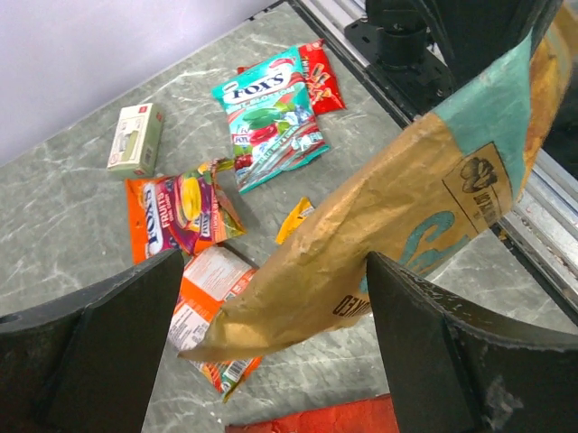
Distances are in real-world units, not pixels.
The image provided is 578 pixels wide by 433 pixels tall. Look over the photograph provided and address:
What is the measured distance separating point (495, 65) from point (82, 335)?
130mm

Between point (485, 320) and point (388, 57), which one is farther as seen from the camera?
point (388, 57)

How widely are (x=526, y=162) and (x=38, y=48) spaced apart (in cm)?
66.3

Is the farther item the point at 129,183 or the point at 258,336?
the point at 129,183

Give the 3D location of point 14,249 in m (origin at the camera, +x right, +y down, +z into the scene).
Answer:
(-0.412, 0.046, 0.527)

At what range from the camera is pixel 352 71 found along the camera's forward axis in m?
0.519

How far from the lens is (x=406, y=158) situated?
112mm

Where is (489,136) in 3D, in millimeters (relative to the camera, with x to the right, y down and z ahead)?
(67, -27, 116)

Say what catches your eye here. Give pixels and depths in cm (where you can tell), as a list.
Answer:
- small white box (135, 137): 50.9 cm
- red pack (320, 77): 48.1 cm
- teal-white candy bag (271, 117): 45.7 cm
- small yellow pack (294, 216)

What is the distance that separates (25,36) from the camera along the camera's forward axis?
0.515 m

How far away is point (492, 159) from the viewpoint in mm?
125

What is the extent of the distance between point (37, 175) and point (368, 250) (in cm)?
63.0

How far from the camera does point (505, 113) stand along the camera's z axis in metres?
0.110

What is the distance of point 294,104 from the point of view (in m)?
0.462

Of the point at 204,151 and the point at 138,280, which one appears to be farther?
the point at 204,151

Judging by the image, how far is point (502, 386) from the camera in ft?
0.208

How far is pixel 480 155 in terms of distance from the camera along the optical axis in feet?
0.399

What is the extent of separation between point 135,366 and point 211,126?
470 millimetres
